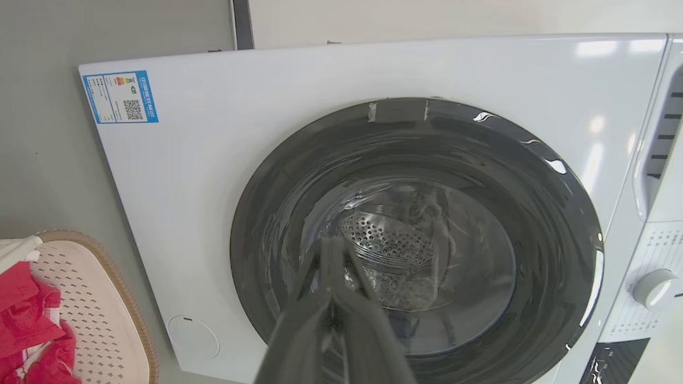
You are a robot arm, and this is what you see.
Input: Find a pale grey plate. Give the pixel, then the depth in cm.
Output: No pale grey plate in view, so I can't say.
Input: Find the washing machine and give the pixel.
Output: [204, 186]
